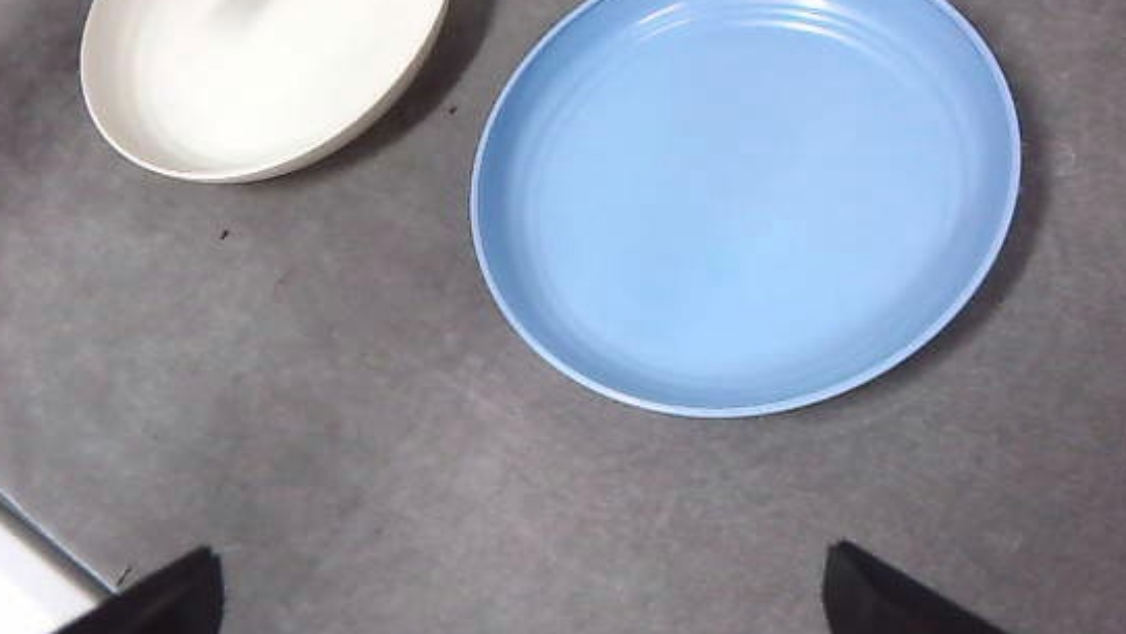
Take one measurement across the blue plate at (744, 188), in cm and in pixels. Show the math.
True size: about 19.7 cm
Edge pixels: (474, 179), (1016, 179)
Size in pixels = 1016 - 474 = 542 px
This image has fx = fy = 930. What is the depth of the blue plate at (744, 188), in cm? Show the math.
Distance = focal length * true size / size in pixels = 930 * 19.7 / 542 = 33.8 cm
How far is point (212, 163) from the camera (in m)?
0.44
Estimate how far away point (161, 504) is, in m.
0.40
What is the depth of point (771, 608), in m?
0.32
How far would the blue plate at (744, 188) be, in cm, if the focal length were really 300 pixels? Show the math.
Distance = focal length * true size / size in pixels = 300 * 19.7 / 542 = 10.9 cm
